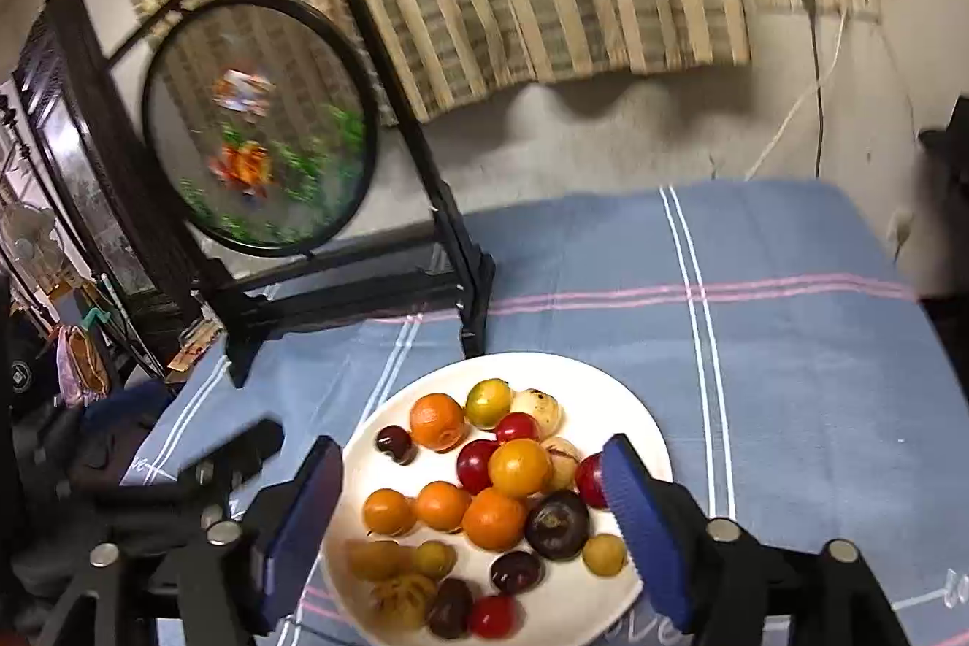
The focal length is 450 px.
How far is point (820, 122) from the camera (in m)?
0.701
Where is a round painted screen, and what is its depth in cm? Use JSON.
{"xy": [258, 124], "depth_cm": 37.3}
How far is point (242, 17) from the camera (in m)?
0.291
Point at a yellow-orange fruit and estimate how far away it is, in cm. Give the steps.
Location: (519, 467)
Edges: (490, 477), (550, 460)
Apparent span = sqrt((550 - 490)^2 + (477 - 460)^2) = 62 px
Actual span: about 4.0 cm
Distance = focal length * actual span / apparent span = 450 * 4.0 / 62 = 29.0 cm
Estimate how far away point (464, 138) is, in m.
1.037
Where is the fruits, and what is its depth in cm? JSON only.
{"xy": [481, 500], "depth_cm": 27.0}
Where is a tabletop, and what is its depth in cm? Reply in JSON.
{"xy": [773, 361], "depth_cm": 29.6}
